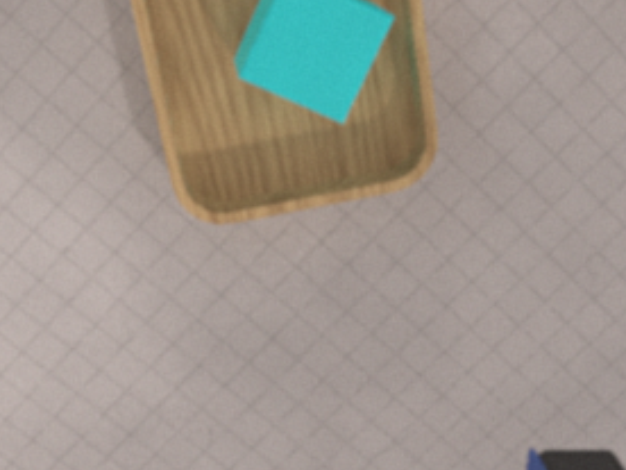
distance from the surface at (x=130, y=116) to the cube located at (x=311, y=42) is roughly 0.08 metres
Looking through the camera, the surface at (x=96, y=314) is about 0.40 metres away.
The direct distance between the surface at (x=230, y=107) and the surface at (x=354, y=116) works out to 0.05 metres.
